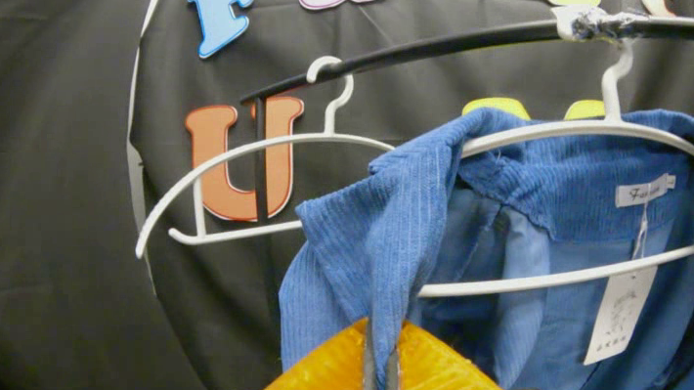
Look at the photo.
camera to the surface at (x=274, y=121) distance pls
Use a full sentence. The surface at (x=274, y=121) lies at roughly 586 mm from the camera.
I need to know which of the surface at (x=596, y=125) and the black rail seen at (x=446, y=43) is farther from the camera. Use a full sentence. In terms of distance to the camera, between the surface at (x=596, y=125) and the black rail seen at (x=446, y=43) the larger belongs to the black rail seen at (x=446, y=43).
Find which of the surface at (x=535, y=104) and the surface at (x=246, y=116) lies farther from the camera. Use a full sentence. Looking at the surface at (x=535, y=104) and the surface at (x=246, y=116), the one further back is the surface at (x=246, y=116).
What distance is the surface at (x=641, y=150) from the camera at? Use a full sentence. Relative to the camera, the surface at (x=641, y=150) sits at a depth of 124 mm.
